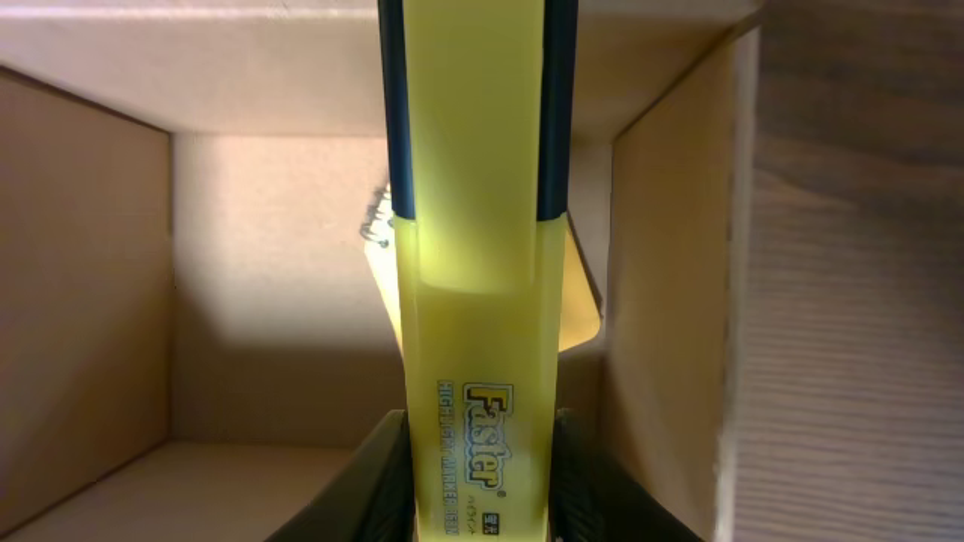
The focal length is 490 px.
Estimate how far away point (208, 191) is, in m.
0.202
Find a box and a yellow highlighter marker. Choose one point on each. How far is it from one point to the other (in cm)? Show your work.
Box: at (258, 226), depth ≈ 20.2 cm
Yellow highlighter marker: at (475, 303), depth ≈ 6.8 cm
Gap across the image ≈ 9.3 cm
Depth gap = 20.2 - 6.8 = 13.4 cm
Distance = √(gap across the image² + depth gap²) = √(9.3² + 13.4²) = 16.3 cm
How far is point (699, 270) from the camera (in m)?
0.114
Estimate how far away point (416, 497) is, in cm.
8.3
